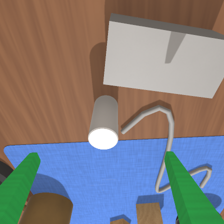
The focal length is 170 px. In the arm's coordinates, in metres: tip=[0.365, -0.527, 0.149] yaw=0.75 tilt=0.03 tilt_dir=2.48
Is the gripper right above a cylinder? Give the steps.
Cylinder: pixel (104, 123)
Spot straight below the gripper: (107, 89)
Error right in the image ≈ -0.002 m
Error up in the image ≈ -0.006 m
Image right, in the arm's axes = (cos(yaw), sin(yaw)) = (cos(0.75), sin(0.75)) = (0.732, 0.682)
Image up, in the arm's axes = (-sin(yaw), cos(yaw)) = (-0.682, 0.732)
Move = error right × image right + error up × image up = -0.002 × (0.732, 0.682) + (-0.006) × (-0.682, 0.732) = (0.003, -0.006) m
Target = tip + move = (0.365, -0.527) + (0.003, -0.006) = (0.368, -0.533) m
Distance to move = √(0.003² + (-0.006)²) = 0.007 m
Lined up (within 0.02 m)? 0.007 < 0.02, so yes
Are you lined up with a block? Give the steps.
Block: pixel (166, 56)
Spot straight below the gripper: (107, 89)
Error right in the image ≈ 0.046 m
Error up in the image ≈ 0.049 m
Image right, in the arm's axes = (cos(yaw), sin(yaw)) = (cos(0.75), sin(0.75)) = (0.732, 0.682)
Image up, in the arm's axes = (-sin(yaw), cos(yaw)) = (-0.682, 0.732)
Move = error right × image right + error up × image up = 0.046 × (0.732, 0.682) + 0.049 × (-0.682, 0.732) = (0.000, 0.067) m
Target = tip + move = (0.365, -0.527) + (0.000, 0.067) = (0.365, -0.460) m
Distance to move = √(0.000² + 0.067²) = 0.067 m
Lined up (within 0.02 m)? 0.067 ≥ 0.02, so no
